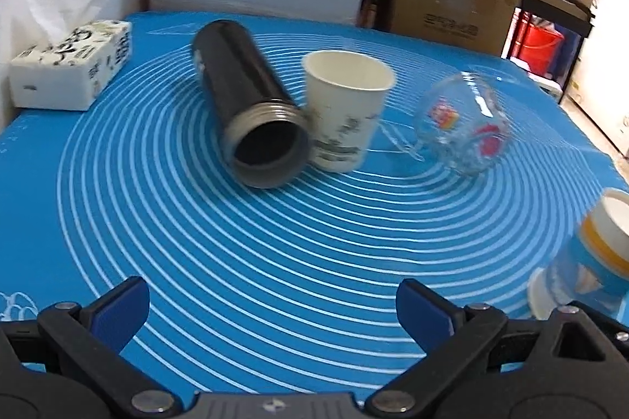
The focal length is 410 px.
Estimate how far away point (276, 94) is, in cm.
27.8
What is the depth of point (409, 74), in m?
0.505
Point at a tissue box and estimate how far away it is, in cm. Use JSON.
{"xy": [71, 66], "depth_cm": 33.0}
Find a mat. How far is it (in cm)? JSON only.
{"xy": [164, 222], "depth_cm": 26.2}
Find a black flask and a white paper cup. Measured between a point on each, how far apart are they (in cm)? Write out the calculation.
Black flask: pixel (252, 102), depth ≈ 26.9 cm
White paper cup: pixel (345, 118), depth ≈ 28.5 cm
Difference in the image plane ≈ 6.5 cm
Depth difference = 28.5 - 26.9 = 1.6 cm
Total distance = √(difference in the image plane² + depth difference²) = √(6.5² + 1.6²) = 6.7 cm
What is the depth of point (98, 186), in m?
0.281
